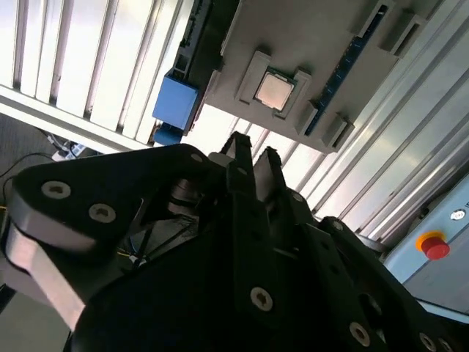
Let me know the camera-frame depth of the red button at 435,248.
In camera coordinates, the red button at 435,248 has a depth of 36.7 cm.

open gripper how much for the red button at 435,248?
For the red button at 435,248, the width is 3.1 cm.

